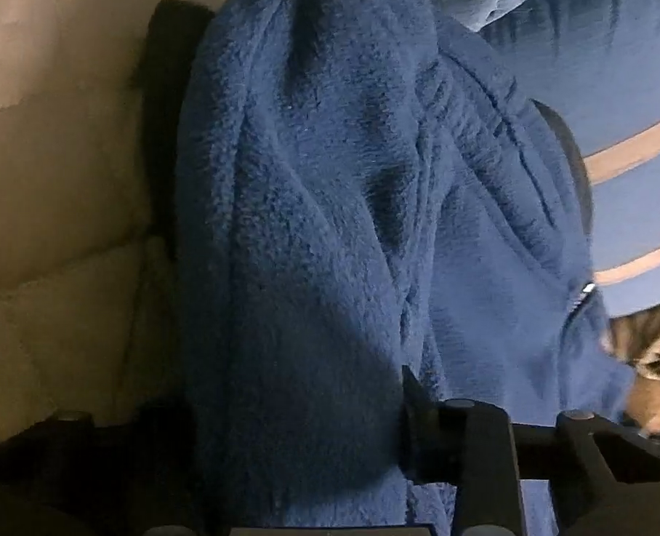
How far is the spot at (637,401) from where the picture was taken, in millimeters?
748 millimeters or so.
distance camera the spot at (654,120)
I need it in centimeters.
44.2 centimeters.
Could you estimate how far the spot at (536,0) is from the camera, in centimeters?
36.2 centimeters from the camera.
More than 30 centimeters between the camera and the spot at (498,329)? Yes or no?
No.
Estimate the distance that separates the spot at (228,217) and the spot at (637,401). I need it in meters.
Somewhere around 0.848 meters.
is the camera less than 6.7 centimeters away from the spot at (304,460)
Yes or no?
No.
